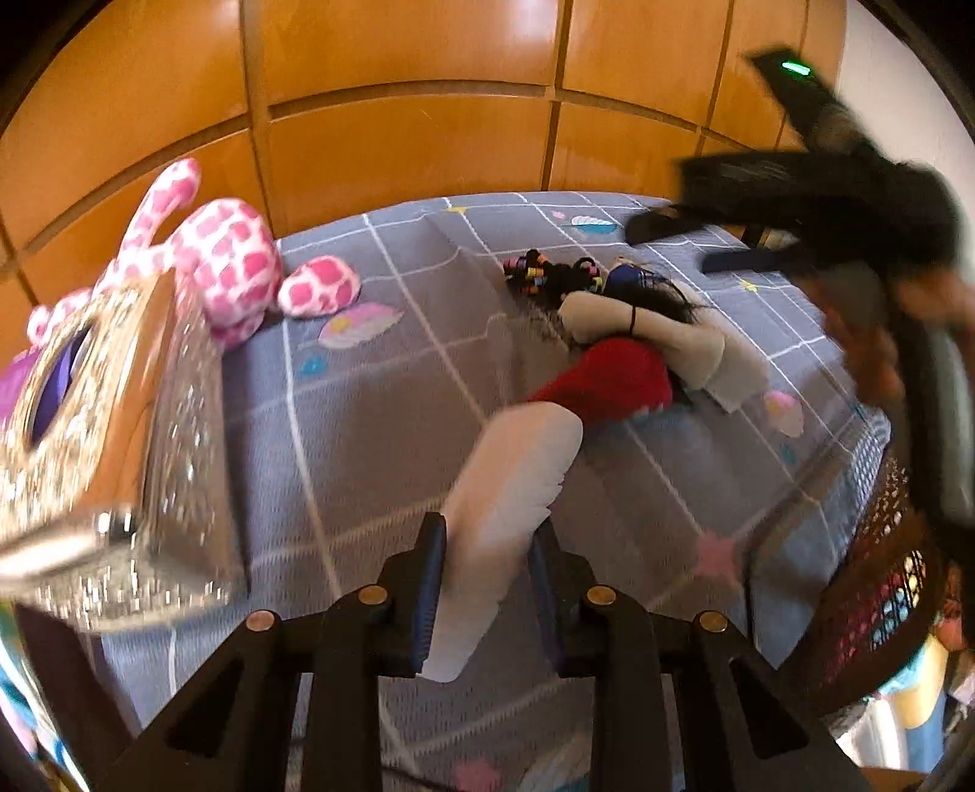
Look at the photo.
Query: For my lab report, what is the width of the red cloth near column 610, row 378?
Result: 44mm
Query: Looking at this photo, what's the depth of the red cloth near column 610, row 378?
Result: 197mm
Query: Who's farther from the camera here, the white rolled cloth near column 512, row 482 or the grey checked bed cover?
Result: the grey checked bed cover
